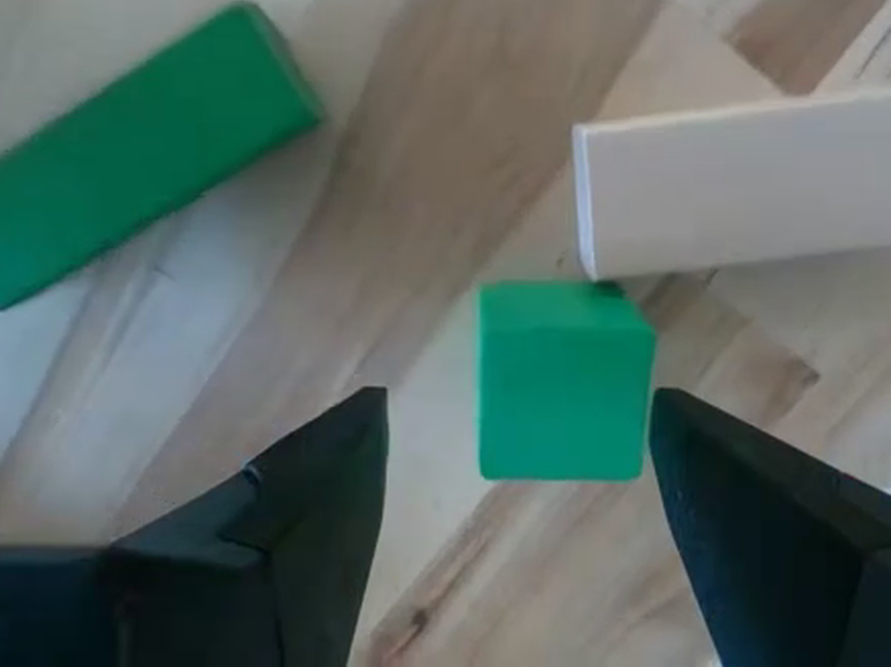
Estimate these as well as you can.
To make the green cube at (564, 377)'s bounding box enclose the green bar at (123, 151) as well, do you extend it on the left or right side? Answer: left
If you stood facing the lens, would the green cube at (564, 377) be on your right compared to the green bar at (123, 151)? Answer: no
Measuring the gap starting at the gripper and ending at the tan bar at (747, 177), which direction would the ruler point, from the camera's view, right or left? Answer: right
